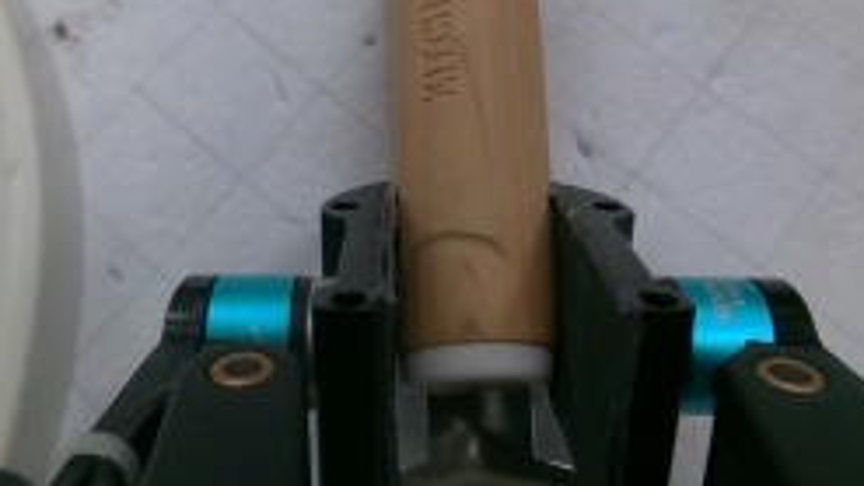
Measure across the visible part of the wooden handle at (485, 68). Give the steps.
Real size ≈ 1.8 cm
Opposite edges: (393, 72), (540, 67)
Size in the image = √((540 − 393)² + (72 − 67)²) = 147 px
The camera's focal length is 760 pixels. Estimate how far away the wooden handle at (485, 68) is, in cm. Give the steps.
Distance = focal length × real size / size in the image = 760 × 1.8 / 147 = 9.3 cm
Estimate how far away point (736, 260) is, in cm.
11.6
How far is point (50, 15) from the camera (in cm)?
13.0
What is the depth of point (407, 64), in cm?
9.5
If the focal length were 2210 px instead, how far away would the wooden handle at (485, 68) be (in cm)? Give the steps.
Distance = focal length × real size / size in the image = 2210 × 1.8 / 147 = 27.1 cm
